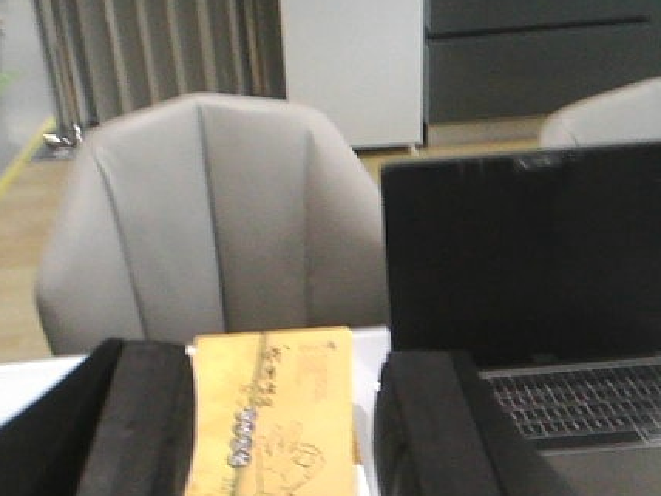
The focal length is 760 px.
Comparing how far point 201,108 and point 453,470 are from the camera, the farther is point 201,108.
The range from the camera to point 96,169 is 991 mm.
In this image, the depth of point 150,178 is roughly 1014 mm.
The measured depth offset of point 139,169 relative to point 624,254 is 290 mm.
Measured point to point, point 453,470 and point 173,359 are 43 mm apart.
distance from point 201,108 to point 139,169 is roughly 126 mm
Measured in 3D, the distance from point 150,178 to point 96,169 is 72 mm.
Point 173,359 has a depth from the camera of 109 mm.
